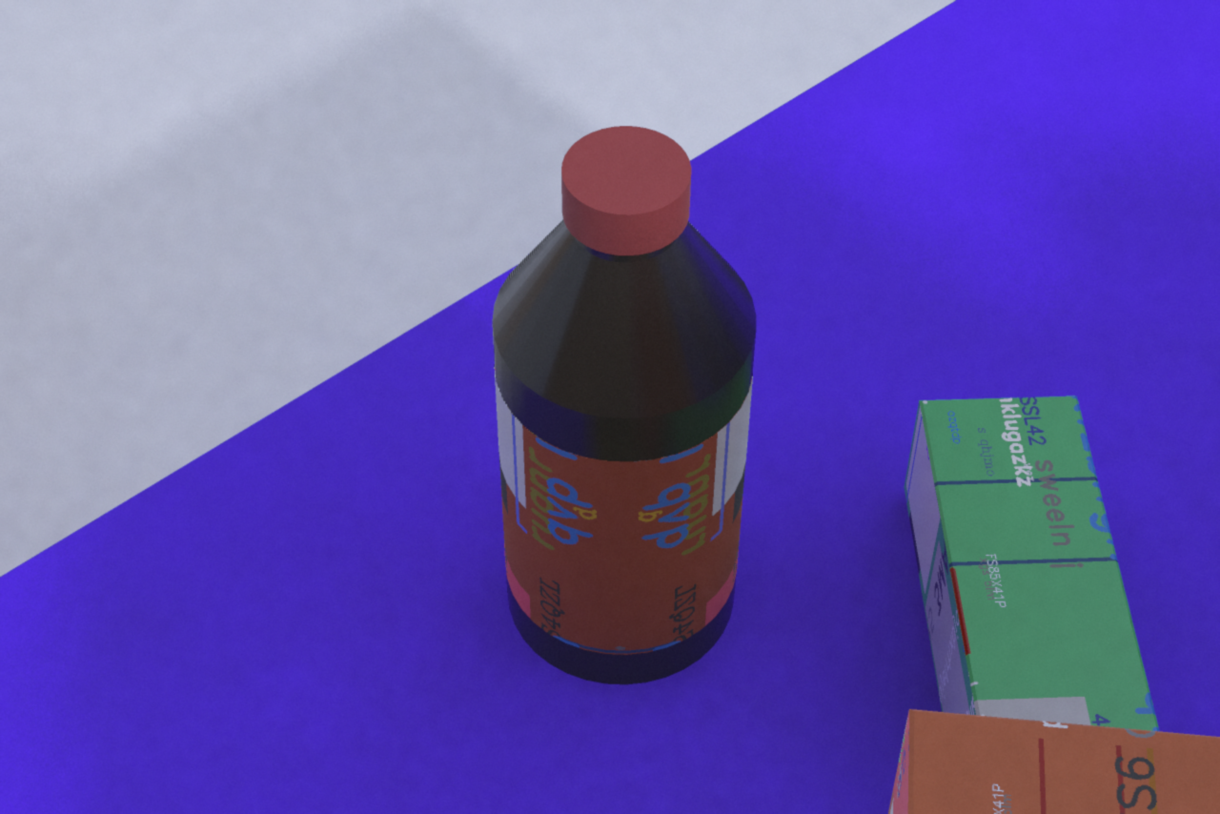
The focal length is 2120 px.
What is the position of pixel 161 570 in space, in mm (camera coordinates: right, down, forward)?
(-130, 47, 617)

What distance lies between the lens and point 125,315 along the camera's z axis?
1659 millimetres

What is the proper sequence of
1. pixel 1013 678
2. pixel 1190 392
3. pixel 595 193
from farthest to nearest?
pixel 1190 392 → pixel 1013 678 → pixel 595 193

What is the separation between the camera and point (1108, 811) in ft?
1.142

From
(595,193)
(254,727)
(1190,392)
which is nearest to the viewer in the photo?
(595,193)

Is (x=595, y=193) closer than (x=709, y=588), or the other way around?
(x=595, y=193)

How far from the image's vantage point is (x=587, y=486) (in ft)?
1.727

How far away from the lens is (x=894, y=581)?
61.5 centimetres

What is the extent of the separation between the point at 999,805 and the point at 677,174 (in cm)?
18.9

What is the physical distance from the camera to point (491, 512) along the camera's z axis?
2.070ft

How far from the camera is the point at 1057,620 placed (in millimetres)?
554

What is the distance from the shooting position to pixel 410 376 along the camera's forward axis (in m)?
0.666

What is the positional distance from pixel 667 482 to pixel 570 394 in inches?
1.51

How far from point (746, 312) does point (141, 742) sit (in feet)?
0.675

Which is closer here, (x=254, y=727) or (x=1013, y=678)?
(x=1013, y=678)

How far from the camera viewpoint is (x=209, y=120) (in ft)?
5.934

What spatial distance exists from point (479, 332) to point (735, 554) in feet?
0.454

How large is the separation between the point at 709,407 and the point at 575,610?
0.277ft

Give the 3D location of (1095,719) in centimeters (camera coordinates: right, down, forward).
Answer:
(12.2, 7.8, 53.4)

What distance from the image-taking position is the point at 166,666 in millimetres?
595

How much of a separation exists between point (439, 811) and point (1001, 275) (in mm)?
264

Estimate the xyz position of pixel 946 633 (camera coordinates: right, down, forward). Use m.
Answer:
(0.091, 0.061, 0.572)
